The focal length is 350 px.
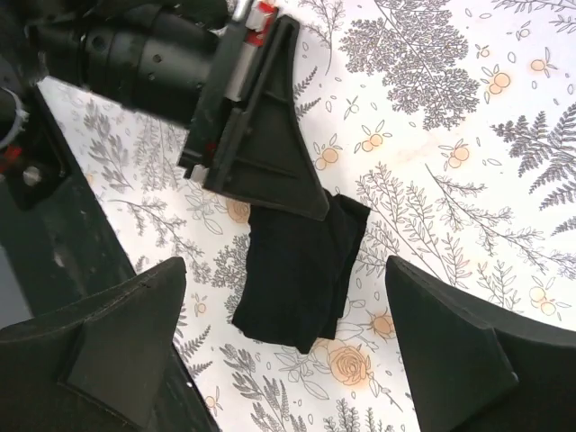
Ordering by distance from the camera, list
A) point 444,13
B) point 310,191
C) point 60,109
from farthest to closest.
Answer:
point 60,109
point 444,13
point 310,191

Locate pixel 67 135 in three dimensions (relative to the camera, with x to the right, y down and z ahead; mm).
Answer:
(-228, -87, 361)

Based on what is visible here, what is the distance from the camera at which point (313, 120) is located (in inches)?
11.26

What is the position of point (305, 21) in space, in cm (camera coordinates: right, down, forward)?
(1.5, -17.0, 30.0)

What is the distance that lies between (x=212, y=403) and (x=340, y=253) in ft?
0.516

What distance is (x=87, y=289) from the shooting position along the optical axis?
0.327 m

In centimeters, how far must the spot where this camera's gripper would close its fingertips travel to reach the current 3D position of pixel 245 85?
9.5

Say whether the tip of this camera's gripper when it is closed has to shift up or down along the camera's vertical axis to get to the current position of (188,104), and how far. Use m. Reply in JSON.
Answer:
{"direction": "up", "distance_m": 0.079}

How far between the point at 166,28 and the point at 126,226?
0.665 ft

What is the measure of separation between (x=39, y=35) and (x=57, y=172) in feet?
0.757

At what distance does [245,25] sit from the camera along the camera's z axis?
16.5 cm

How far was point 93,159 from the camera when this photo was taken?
347mm

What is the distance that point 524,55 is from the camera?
248mm

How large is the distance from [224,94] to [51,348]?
0.139 metres

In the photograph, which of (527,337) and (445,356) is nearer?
(527,337)

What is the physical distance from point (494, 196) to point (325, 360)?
16.6cm

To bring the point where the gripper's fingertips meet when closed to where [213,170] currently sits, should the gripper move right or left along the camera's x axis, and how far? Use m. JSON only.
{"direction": "left", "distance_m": 0.039}

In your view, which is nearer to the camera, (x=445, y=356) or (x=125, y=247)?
(x=445, y=356)

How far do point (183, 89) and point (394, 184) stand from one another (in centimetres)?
16.1

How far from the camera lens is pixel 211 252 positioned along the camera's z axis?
0.971 ft

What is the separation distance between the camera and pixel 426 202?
253 millimetres

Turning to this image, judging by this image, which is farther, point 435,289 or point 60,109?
point 60,109

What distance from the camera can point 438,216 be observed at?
24.9 centimetres

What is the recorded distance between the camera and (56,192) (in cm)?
35.6

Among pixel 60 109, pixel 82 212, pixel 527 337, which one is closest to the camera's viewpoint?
pixel 527 337

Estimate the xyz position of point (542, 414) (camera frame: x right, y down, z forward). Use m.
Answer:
(0.044, 0.034, 0.061)

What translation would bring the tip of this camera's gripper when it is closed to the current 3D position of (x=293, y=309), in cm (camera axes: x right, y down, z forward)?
(0.5, 4.6, 10.8)
